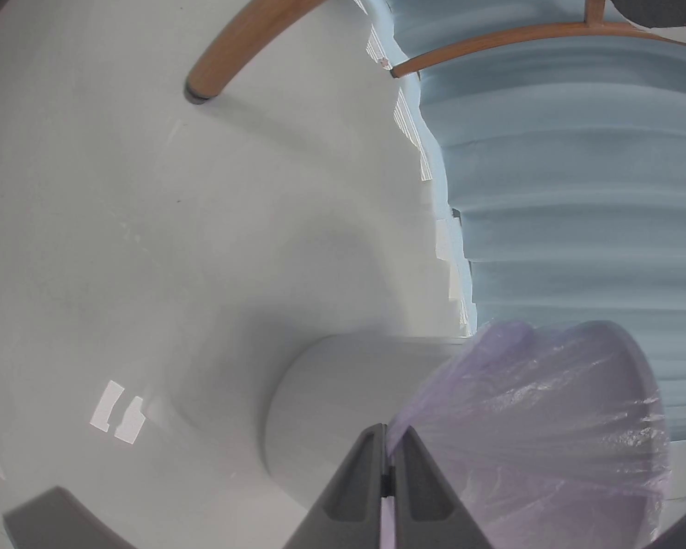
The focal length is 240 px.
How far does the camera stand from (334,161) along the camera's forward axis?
10.14 inches

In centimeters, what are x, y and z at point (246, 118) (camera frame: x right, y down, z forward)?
(-7.9, -12.4, 17.2)

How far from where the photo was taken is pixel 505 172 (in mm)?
434

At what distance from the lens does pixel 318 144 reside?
9.38 inches

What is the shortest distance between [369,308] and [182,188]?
0.774 feet

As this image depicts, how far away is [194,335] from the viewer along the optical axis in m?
0.14

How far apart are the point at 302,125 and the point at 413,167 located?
0.29 m

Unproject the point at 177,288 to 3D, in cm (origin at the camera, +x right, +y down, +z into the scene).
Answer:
(-10.2, 0.6, 13.4)

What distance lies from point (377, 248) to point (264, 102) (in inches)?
8.50

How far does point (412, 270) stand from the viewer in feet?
1.37

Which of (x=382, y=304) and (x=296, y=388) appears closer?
(x=296, y=388)

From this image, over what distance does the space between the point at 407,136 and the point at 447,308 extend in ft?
1.40

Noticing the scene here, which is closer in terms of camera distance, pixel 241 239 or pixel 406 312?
pixel 241 239

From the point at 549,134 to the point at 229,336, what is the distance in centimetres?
65.5

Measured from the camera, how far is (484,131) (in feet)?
1.41

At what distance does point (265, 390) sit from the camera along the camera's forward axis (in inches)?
7.01

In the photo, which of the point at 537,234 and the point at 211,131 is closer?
the point at 211,131

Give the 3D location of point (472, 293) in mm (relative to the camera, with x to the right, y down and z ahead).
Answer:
(424, 57, 712)

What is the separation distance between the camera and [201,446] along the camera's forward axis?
130 mm

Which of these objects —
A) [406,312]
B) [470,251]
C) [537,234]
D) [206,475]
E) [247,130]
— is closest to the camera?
[206,475]

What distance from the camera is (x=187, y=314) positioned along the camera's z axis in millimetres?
138

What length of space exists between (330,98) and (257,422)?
337 millimetres

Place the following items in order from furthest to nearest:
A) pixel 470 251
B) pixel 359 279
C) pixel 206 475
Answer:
pixel 470 251 > pixel 359 279 > pixel 206 475
